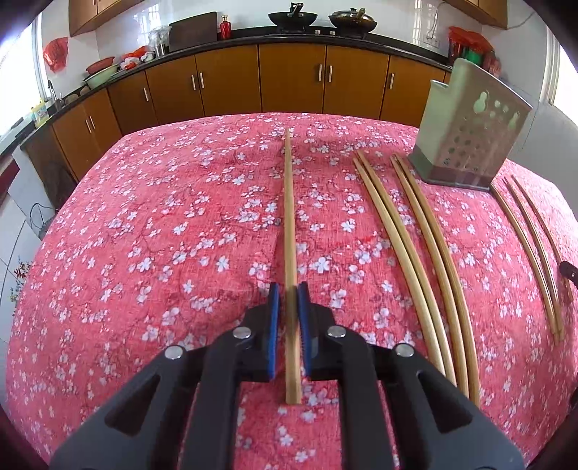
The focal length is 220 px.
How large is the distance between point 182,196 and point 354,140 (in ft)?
0.66

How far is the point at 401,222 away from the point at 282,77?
4.138 ft

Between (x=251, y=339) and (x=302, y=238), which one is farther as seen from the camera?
(x=302, y=238)

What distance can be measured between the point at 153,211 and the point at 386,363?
0.656ft

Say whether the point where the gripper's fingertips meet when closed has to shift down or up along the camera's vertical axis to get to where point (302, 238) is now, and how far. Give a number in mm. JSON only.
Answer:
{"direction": "up", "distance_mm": 33}

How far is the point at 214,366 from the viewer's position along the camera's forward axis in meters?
0.06

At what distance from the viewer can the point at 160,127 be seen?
0.965ft

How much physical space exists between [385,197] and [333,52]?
1226 mm

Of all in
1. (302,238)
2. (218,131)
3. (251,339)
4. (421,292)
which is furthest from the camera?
(218,131)

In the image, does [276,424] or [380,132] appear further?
[380,132]

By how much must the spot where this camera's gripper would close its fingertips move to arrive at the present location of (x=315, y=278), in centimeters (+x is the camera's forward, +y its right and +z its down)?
(0.4, 1.8, -0.9)

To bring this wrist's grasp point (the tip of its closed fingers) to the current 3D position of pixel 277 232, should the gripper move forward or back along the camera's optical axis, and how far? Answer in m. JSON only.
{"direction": "forward", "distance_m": 0.025}

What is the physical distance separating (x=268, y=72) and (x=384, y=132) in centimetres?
110.7

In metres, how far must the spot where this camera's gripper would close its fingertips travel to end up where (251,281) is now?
0.02

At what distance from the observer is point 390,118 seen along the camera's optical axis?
118.7 cm

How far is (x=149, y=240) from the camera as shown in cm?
15.2

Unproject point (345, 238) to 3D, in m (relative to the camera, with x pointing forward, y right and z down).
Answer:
(0.154, 0.041, 0.001)

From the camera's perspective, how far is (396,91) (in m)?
1.03

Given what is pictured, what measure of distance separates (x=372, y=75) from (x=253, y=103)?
74.7cm

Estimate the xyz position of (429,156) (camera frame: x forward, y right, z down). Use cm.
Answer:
(18.9, 15.0, -8.4)

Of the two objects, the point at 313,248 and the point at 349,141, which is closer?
the point at 313,248

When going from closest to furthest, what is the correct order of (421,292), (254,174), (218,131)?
(421,292), (254,174), (218,131)

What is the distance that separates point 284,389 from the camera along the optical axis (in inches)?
3.67

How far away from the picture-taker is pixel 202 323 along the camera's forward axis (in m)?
0.12

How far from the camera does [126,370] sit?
9.0cm

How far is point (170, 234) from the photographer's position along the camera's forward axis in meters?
0.16

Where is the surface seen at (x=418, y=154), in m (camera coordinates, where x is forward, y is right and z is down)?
(0.209, 0.150, -0.093)
